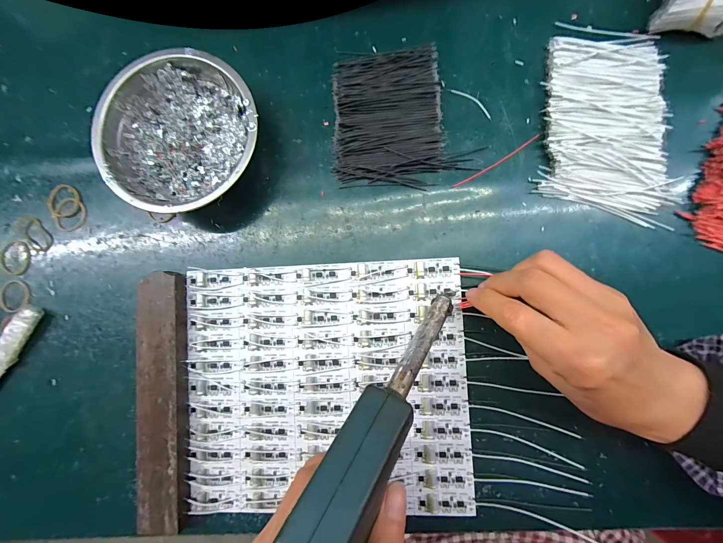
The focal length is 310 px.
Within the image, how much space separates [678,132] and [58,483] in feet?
1.951

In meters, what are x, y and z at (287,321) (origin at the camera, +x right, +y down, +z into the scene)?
(-0.062, 0.041, 0.257)

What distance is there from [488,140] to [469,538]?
1.185ft

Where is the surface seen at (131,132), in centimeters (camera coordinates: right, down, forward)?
(-19.0, -11.5, 25.6)

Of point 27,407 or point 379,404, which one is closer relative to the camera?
point 379,404

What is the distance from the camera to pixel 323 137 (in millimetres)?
270

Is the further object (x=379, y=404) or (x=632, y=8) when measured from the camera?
(x=632, y=8)

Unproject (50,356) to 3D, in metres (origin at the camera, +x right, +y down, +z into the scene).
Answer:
(-0.267, 0.073, 0.265)

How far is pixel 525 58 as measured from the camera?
10.30 inches

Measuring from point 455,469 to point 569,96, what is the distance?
307mm

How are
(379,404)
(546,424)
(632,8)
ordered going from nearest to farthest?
(379,404) → (546,424) → (632,8)

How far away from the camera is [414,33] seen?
269mm

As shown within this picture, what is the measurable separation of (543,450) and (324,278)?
0.701 ft

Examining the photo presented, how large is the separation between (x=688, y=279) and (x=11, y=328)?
1.803ft

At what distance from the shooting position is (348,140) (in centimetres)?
25.8

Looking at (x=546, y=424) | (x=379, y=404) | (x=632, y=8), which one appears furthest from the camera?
(x=632, y=8)

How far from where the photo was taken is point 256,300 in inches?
10.15

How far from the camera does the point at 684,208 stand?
0.245 meters

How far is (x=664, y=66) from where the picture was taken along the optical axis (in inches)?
9.59

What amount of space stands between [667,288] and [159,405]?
0.406m

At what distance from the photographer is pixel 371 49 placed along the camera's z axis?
10.65 inches

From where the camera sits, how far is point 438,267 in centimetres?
24.9
